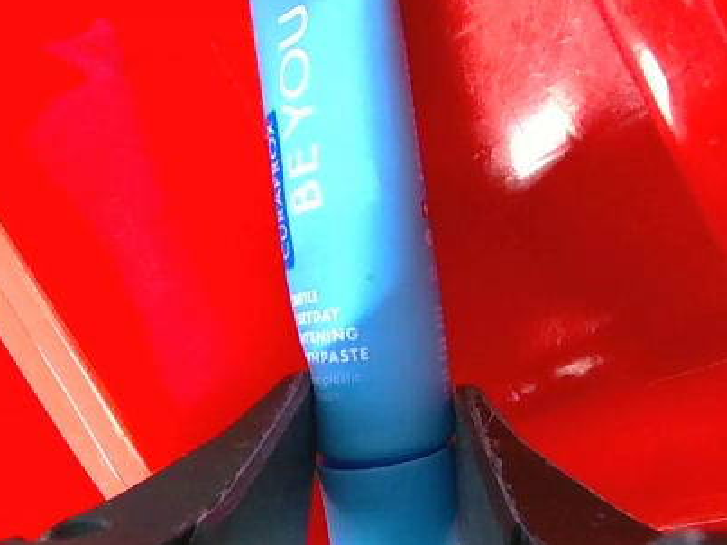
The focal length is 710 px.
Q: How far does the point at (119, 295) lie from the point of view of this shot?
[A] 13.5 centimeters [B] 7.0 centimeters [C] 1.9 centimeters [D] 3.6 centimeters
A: A
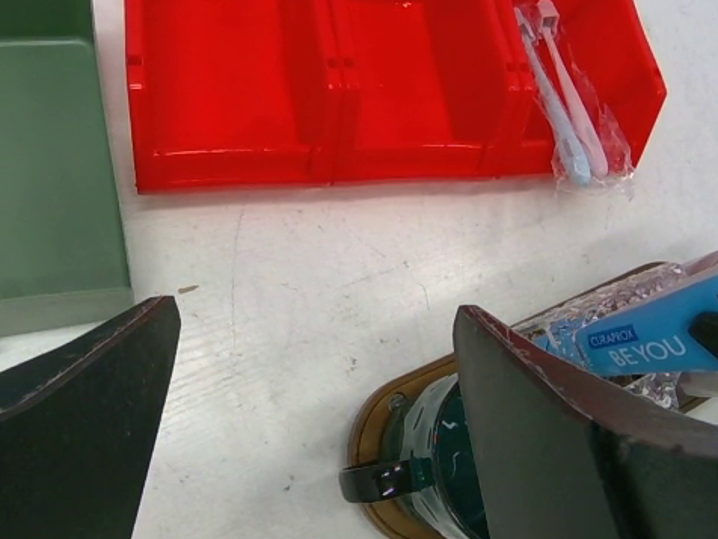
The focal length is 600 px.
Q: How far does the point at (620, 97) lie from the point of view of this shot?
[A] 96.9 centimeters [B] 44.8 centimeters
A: B
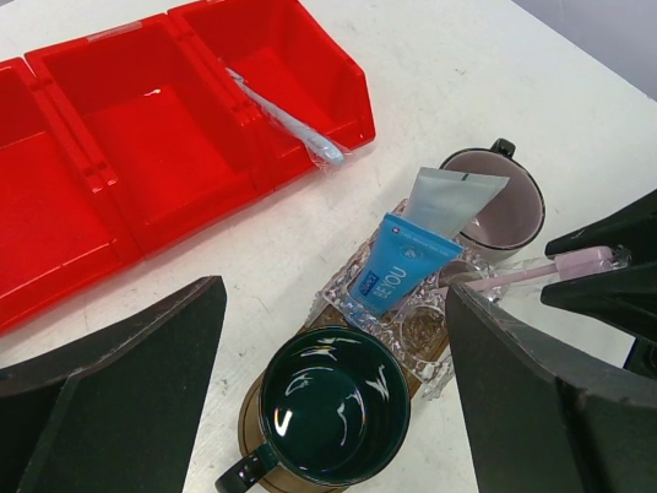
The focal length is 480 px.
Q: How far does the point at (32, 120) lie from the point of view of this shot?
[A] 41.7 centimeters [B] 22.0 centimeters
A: A
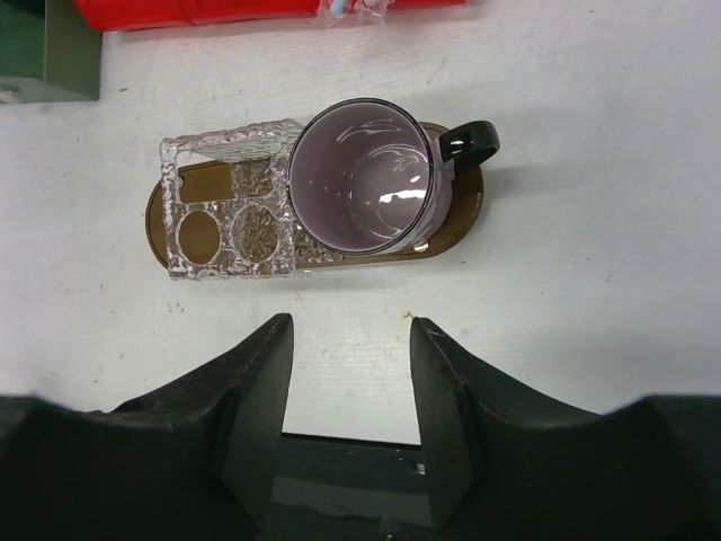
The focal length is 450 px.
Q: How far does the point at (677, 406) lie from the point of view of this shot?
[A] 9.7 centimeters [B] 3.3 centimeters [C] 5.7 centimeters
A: B
